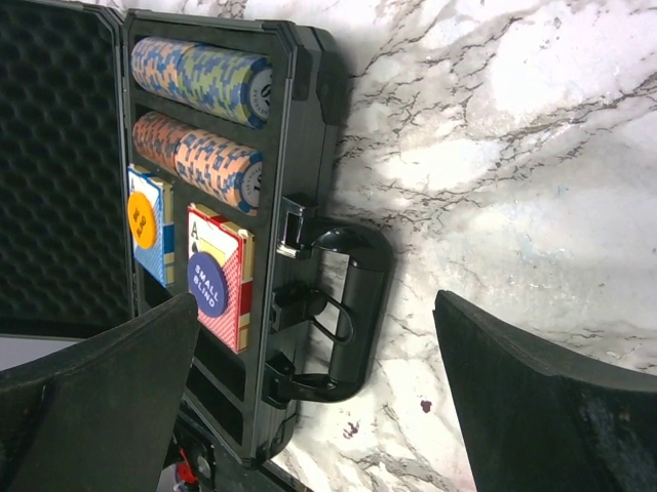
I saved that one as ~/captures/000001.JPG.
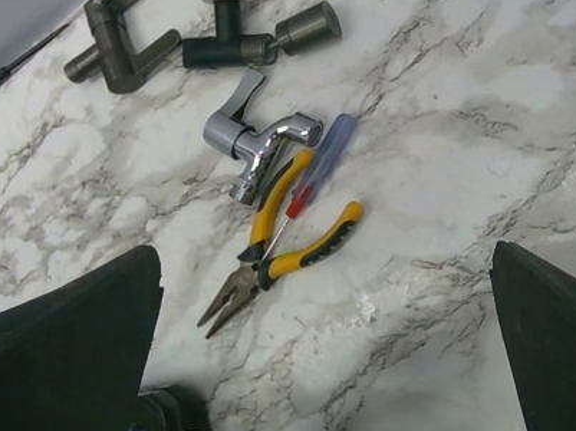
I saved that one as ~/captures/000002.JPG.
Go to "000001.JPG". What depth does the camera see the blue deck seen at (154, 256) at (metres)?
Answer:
0.346
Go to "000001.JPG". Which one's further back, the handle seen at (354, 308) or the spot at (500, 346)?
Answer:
handle seen at (354, 308)
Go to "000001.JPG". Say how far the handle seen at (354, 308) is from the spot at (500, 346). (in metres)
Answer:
0.162
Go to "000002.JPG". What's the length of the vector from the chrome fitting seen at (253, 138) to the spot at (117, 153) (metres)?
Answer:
0.150
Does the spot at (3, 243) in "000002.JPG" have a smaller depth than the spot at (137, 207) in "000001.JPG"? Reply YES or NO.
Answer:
NO.
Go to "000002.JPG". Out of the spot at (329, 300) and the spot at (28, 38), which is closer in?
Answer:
spot at (329, 300)
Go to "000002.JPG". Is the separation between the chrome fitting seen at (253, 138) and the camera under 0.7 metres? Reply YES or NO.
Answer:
YES.
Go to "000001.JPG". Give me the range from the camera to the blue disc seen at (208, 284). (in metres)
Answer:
0.281
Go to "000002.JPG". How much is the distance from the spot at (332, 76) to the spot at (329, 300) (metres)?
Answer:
0.162
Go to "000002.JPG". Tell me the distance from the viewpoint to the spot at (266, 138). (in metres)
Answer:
0.410
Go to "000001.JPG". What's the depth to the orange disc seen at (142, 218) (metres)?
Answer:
0.336
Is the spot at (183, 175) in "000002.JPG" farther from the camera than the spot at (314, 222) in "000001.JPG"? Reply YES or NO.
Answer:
YES.
